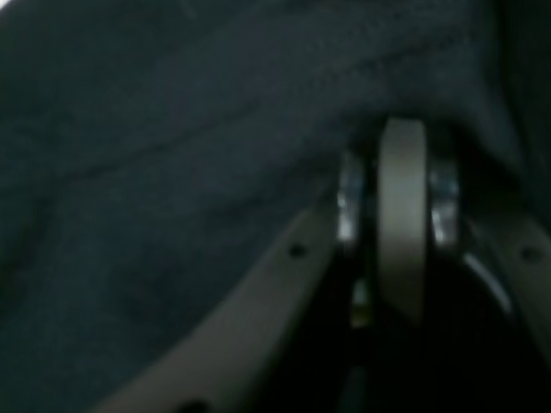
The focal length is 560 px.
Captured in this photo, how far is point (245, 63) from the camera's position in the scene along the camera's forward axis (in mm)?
138

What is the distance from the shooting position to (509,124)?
106mm

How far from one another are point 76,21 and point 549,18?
0.123m

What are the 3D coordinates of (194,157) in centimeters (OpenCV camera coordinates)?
(-1.9, -1.2, 15.1)

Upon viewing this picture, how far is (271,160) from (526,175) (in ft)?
0.198

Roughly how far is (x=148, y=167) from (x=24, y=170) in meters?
0.043

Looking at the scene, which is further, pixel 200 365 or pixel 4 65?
pixel 4 65

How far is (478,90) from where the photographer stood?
0.355ft

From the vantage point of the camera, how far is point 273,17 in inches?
5.24

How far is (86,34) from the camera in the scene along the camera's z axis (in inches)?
6.50

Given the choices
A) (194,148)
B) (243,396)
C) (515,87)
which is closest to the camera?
(243,396)

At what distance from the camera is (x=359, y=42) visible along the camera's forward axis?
0.400 feet

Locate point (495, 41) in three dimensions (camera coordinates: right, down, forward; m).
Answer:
(0.044, -0.034, 0.106)

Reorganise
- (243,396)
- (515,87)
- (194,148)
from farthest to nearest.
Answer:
(194,148)
(515,87)
(243,396)

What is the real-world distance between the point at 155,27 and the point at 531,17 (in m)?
0.094

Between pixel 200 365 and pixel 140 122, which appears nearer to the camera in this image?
pixel 200 365

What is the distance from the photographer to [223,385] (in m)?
0.064

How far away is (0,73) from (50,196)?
3.8cm

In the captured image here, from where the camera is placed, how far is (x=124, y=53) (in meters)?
0.161

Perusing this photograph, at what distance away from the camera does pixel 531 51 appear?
0.341ft

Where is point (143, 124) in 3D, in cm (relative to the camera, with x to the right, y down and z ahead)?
(-3.2, -2.1, 15.8)

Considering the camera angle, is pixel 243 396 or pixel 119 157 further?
pixel 119 157

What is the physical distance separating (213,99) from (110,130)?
35 millimetres
